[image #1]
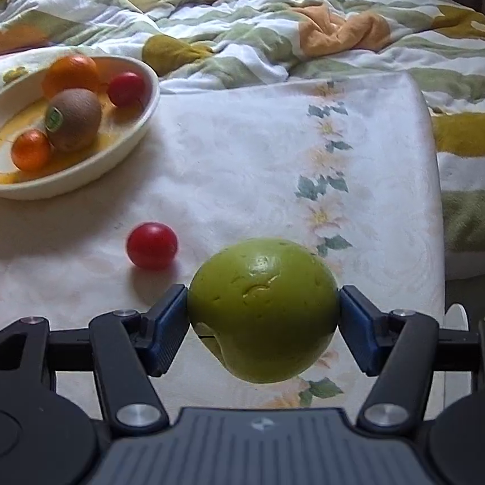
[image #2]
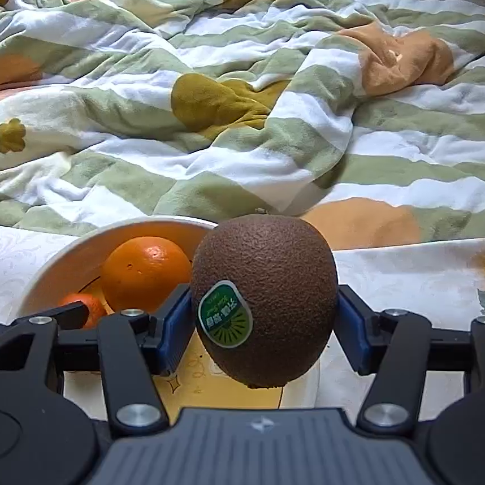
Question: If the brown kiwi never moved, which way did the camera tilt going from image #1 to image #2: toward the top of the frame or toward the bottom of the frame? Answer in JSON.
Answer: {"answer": "toward the top of the frame"}

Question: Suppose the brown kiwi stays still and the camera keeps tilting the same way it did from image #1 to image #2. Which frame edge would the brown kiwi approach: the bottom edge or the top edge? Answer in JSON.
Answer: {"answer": "the bottom edge"}

